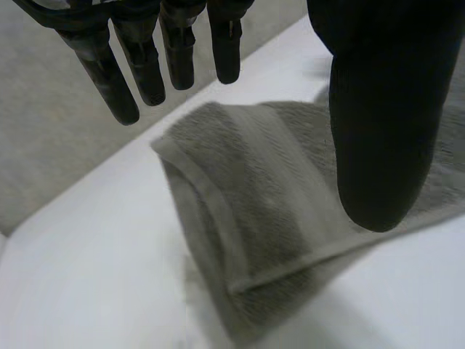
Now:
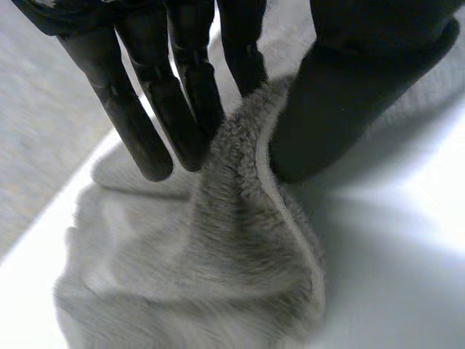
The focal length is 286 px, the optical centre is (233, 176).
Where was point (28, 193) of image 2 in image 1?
[99, 142]
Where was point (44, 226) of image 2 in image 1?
[106, 171]
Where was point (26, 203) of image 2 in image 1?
[95, 150]
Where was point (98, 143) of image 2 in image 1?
[160, 118]
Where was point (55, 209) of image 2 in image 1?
[116, 160]
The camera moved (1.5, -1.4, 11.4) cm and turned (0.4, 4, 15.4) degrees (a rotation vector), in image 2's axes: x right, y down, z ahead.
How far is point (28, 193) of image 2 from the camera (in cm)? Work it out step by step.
In image 1: (99, 142)
Lens distortion: small
Corrected for the turn = (99, 142) rotated by (-0.4, -4, -15.4) degrees = (70, 184)
Disparity in x = 70 - 28 = 42 px
Pixels from centre = 70 - 233 = -163 px
Depth = (focal length × move right - pixels from centre × move ahead) / disparity = (286 × 1.5 - (-163) × 11.4) / 42 = (429 - (-1858.2)) / 42 = 2287.2 / 42 = 54.5 cm
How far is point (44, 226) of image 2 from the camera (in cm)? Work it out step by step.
In image 1: (106, 171)
Lens distortion: small
Corrected for the turn = (106, 171) rotated by (-0.4, -4, -15.4) degrees = (85, 211)
Disparity in x = 85 - 44 = 41 px
Pixels from centre = 85 - 233 = -148 px
Depth = (focal length × move right - pixels from centre × move ahead) / disparity = (286 × 1.5 - (-148) × 11.4) / 41 = (429 - (-1687.2)) / 41 = 2116.2 / 41 = 51.6 cm
